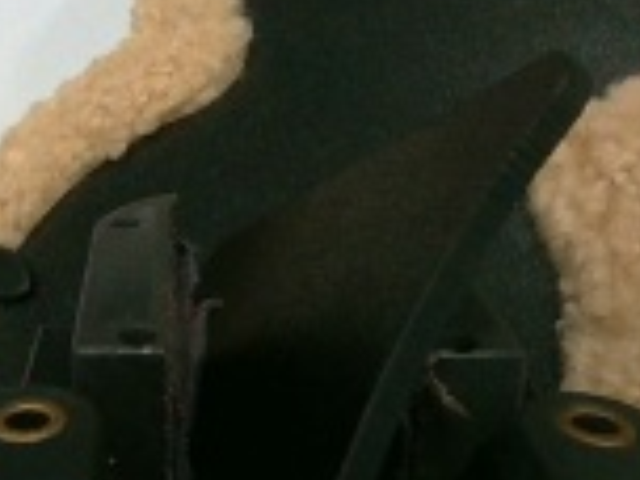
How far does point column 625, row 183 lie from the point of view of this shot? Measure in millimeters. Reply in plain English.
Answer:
That's 98 mm.
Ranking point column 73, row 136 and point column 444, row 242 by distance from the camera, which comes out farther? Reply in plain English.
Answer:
I'd go with point column 73, row 136.
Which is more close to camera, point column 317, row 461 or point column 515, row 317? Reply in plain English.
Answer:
Point column 317, row 461, I think.
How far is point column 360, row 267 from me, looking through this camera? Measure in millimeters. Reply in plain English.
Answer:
82 mm from the camera.
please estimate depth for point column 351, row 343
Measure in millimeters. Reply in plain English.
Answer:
It's about 78 mm away.
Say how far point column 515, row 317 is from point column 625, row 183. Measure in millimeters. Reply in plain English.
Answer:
Around 18 mm.
